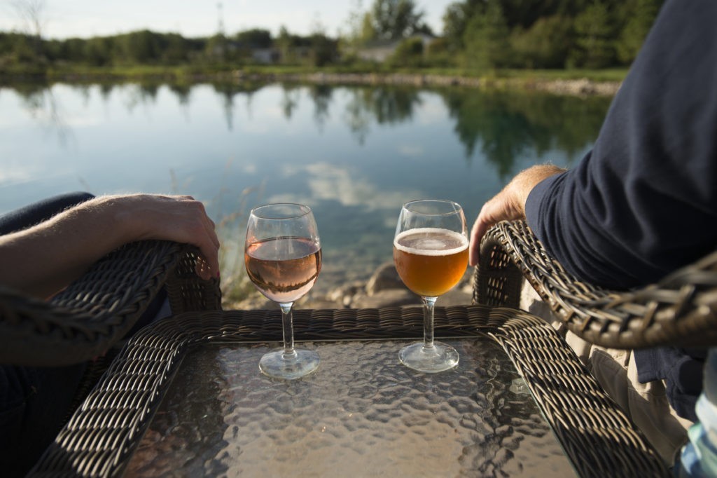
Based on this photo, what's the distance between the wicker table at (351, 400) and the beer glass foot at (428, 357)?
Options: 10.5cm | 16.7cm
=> 10.5cm
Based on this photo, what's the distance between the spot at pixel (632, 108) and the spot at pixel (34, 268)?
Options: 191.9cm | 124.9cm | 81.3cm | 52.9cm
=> 52.9cm
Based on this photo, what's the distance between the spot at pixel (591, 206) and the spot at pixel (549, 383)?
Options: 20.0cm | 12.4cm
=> 20.0cm
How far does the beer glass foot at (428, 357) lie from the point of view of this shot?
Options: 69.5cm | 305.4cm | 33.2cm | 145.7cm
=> 69.5cm
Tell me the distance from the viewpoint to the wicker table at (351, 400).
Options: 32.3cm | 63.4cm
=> 63.4cm
